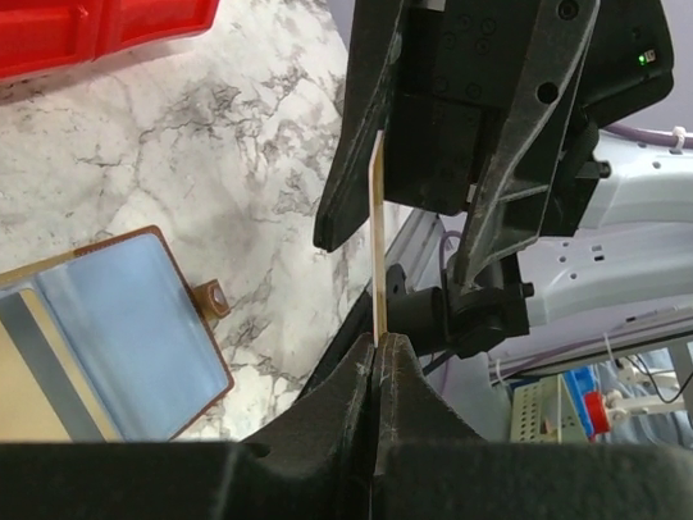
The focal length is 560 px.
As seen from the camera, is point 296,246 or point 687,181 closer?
point 687,181

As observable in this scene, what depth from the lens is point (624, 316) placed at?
759 millimetres

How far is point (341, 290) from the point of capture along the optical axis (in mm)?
502

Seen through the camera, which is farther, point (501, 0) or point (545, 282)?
point (545, 282)

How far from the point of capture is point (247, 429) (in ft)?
1.12

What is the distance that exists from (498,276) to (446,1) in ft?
0.92

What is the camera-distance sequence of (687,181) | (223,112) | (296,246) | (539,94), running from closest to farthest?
(539,94) < (687,181) < (223,112) < (296,246)

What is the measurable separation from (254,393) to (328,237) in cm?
19.6

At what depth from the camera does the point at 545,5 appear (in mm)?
203

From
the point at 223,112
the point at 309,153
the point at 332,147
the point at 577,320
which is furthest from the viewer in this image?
the point at 577,320

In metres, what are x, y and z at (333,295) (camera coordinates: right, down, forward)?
(-0.010, 0.031, 0.487)

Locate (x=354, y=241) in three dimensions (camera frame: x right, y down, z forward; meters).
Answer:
(0.009, -0.018, 0.555)

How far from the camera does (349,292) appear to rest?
514mm

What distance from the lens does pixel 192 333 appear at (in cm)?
30.5

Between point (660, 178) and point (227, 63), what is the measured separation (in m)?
0.33

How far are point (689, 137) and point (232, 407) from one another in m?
0.34

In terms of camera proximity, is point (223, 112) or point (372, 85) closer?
point (372, 85)

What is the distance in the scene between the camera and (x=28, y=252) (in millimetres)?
258

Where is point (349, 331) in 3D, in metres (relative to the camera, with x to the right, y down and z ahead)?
(0.003, 0.062, 0.487)

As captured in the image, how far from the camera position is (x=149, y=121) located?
35.0cm

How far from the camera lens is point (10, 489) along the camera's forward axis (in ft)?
0.11

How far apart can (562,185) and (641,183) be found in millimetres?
56

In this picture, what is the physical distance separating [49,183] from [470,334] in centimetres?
32.5
